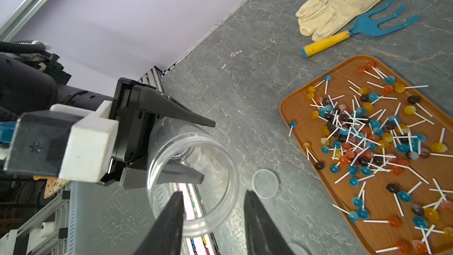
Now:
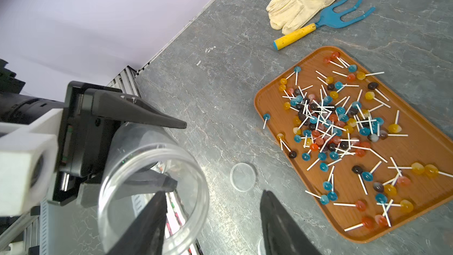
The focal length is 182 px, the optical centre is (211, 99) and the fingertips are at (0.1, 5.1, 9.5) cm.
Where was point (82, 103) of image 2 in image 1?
[129, 97]
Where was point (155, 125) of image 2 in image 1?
[190, 121]
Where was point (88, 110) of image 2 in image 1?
[134, 103]
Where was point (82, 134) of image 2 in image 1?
[128, 124]
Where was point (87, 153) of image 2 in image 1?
[130, 141]
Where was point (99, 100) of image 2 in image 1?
[145, 95]
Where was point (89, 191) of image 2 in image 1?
[130, 175]
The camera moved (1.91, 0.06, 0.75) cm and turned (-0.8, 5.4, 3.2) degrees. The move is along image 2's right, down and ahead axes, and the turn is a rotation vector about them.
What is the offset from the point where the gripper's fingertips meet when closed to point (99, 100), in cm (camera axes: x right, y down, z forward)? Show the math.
Same point in image 1: (145, 95)
Lens distortion: small
With the camera's turn undone = (145, 95) rotated by (0.8, -5.4, -3.2) degrees = (125, 97)
Shift in x = 125 - 99 = 26 px
Pixels from centre = 125 - 211 = -86 px
Depth = (focal length × move right - pixels from centre × move ahead) / shift = (182 × 1.91 - (-86) × 0.75) / 26 = (347.62 - (-64.5)) / 26 = 412.12 / 26 = 15.9 cm
Right of the camera = (x - centre x) × depth / focal length = (99 - 211) × 15.9 / 182 = -9.8 cm
Down from the camera = (y - centre y) × depth / focal length = (100 - 99) × 15.9 / 182 = 0.1 cm
Offset = (right, down, depth) - fingertips = (-9.8, 0.1, 15.9) - (0.1, 5.1, 9.5) = (-9.9, -5.0, 6.4) cm
Between the fingers? no
